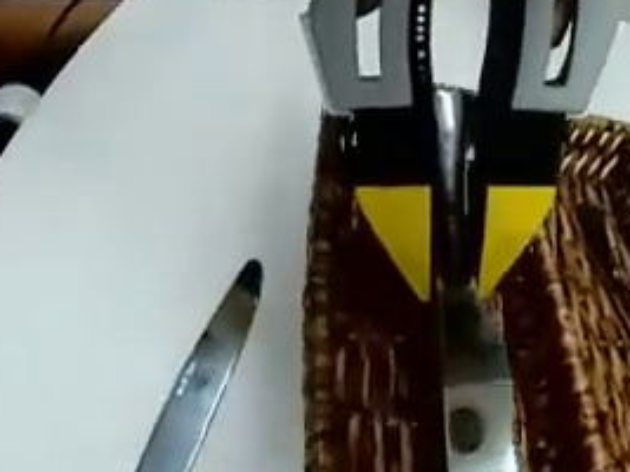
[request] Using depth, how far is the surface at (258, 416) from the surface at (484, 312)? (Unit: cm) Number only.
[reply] 10
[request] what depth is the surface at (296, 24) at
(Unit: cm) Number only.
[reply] 41
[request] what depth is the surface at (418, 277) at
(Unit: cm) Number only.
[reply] 16
